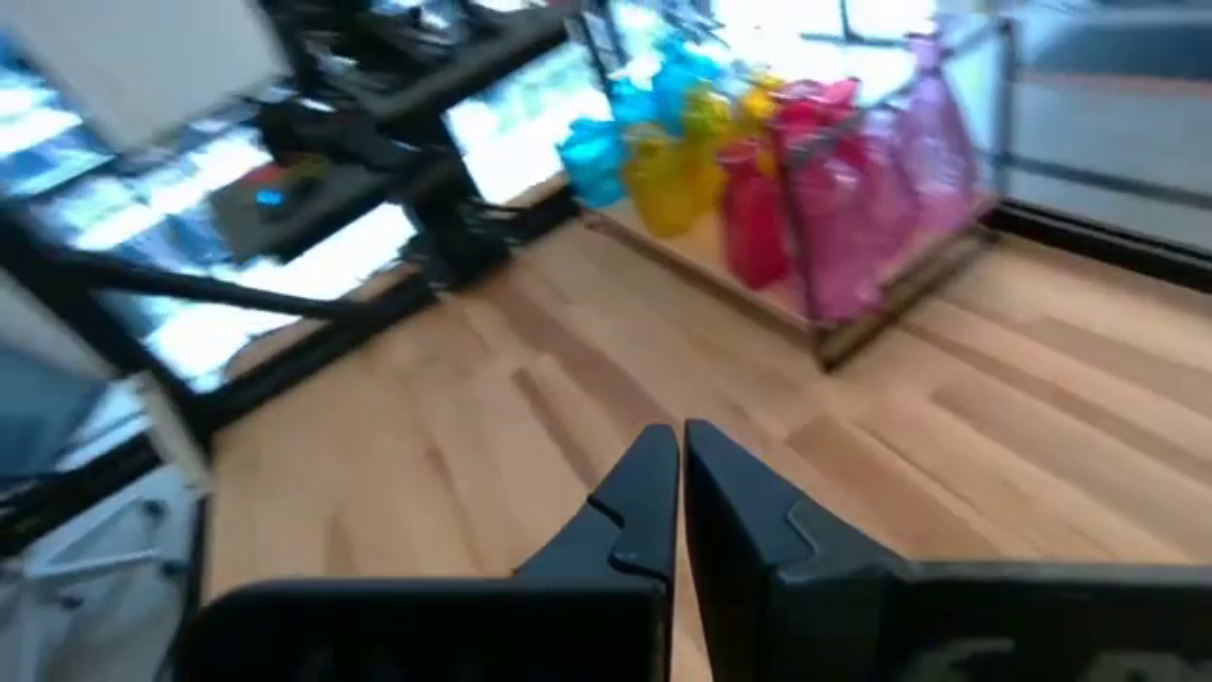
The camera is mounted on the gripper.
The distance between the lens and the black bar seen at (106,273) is 596 mm.
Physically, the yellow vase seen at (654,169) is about 106 mm in length.
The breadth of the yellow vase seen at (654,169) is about 55 mm.
